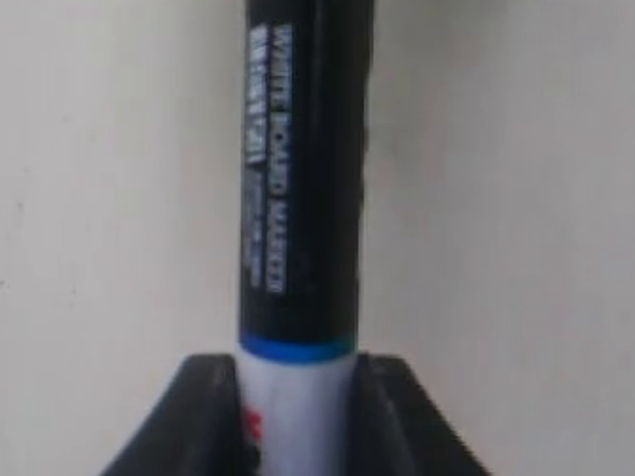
Operator: Distance from the spot at (258, 63) to the spot at (29, 450)? Give it in inches. Number only.
Robot: 6.0
Operator: For this image, determine the depth of the spot at (402, 402). Give it in inches. Number only.
Robot: 4.0
Operator: Camera-to-spot at (29, 450) range? Give it in inches. Number only.
Robot: 8.5
